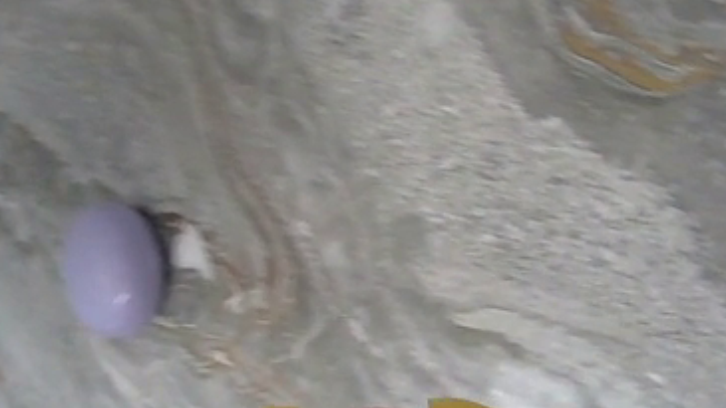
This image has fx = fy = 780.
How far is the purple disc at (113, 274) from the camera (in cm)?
27.6
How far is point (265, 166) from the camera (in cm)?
23.9
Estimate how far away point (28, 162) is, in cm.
34.7
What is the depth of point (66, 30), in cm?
31.5
